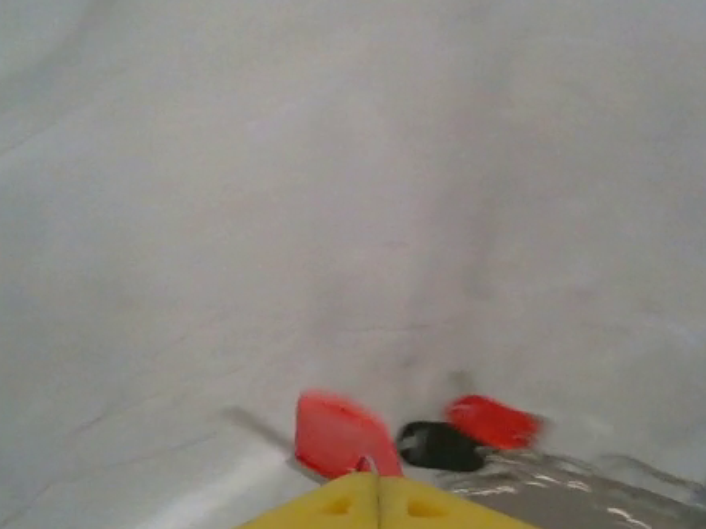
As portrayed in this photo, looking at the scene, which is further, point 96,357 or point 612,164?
point 612,164

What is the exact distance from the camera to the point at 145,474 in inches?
9.52

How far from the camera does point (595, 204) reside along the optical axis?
35.3 cm

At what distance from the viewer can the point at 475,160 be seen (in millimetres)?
309

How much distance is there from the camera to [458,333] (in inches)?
12.24

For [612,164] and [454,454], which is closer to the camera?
[454,454]

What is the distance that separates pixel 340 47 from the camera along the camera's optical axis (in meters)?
0.271

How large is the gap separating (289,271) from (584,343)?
188 millimetres

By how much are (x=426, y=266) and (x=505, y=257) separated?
0.165ft

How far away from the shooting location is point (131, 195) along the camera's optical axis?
0.234 m

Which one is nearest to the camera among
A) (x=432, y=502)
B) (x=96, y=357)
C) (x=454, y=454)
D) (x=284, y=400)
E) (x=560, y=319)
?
(x=432, y=502)

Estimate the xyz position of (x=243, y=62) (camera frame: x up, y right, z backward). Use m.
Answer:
(0.080, -0.044, -0.251)

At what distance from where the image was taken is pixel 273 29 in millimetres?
256

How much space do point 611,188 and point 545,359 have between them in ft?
0.352

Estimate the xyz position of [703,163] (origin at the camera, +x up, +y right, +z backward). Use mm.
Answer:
(66, 230, -400)

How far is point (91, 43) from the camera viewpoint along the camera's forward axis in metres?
0.225

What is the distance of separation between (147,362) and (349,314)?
8.8 centimetres

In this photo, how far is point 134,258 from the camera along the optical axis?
236 mm

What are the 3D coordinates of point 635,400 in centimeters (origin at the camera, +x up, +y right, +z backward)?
(-8.5, 17.6, -38.1)

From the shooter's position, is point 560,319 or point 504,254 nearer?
point 504,254

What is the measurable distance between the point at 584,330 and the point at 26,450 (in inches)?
11.12

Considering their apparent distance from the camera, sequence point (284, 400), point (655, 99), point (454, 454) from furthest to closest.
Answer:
point (655, 99), point (454, 454), point (284, 400)

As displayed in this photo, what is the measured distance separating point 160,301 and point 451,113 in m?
0.160
